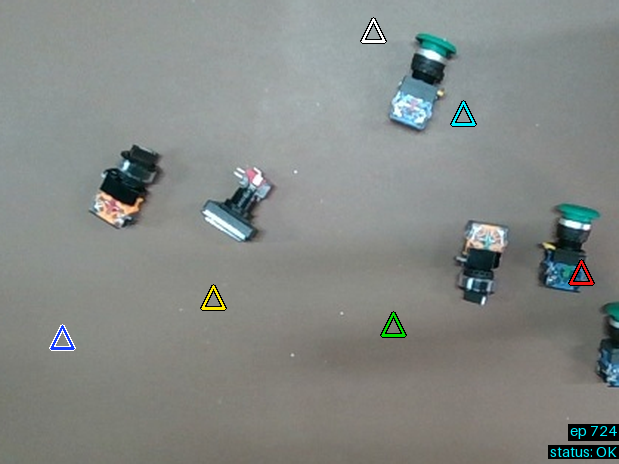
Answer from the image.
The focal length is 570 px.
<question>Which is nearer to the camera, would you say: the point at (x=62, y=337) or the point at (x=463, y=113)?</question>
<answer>the point at (x=463, y=113)</answer>
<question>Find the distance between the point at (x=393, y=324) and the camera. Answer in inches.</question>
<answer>approx. 22.2 in</answer>
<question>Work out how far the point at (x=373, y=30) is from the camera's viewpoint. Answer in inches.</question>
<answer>approx. 21.0 in</answer>
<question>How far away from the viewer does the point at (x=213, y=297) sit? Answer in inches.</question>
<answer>approx. 23.0 in</answer>
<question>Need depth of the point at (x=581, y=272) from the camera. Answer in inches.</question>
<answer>approx. 20.0 in</answer>
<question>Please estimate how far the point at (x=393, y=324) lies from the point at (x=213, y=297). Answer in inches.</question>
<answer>approx. 7.2 in</answer>
